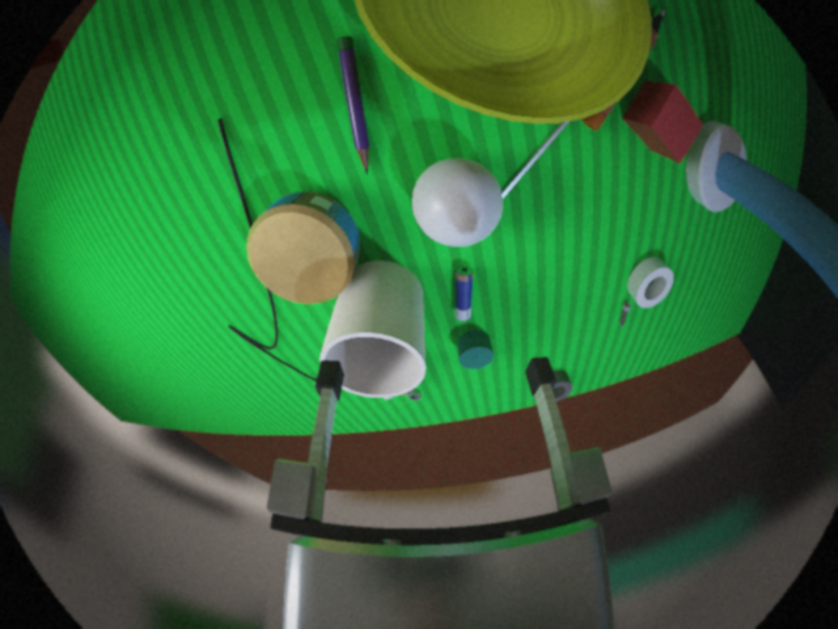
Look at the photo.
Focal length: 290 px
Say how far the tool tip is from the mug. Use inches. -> 2.7 in
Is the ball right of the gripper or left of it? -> right
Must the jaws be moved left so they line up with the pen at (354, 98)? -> yes
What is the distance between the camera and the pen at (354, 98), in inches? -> 5.4 in
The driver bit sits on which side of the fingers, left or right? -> right
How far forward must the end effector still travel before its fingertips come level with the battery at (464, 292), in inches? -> 4.2 in
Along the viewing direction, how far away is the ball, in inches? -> 5.6 in
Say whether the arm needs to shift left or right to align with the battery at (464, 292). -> right
